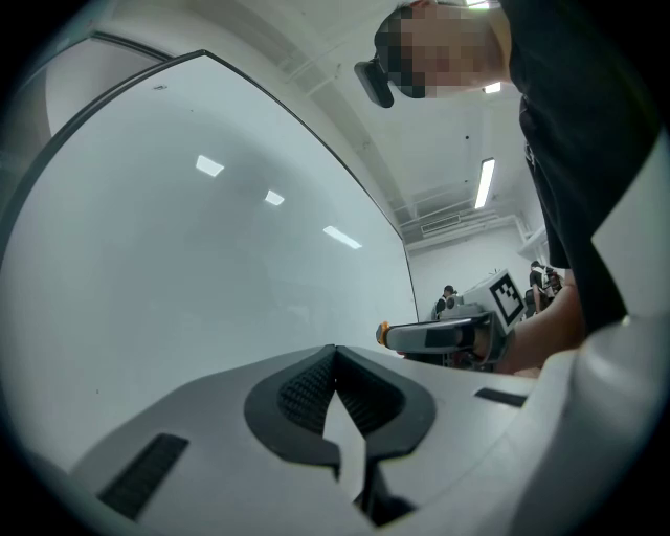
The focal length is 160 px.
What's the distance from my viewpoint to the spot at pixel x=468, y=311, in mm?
170 millimeters

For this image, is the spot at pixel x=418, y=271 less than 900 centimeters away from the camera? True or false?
True

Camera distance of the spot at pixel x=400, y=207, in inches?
122.0 inches

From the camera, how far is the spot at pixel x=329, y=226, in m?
0.309 meters

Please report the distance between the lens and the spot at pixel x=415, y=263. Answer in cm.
373.6 centimeters

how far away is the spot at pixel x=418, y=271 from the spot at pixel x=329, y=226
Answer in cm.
394.4 centimeters

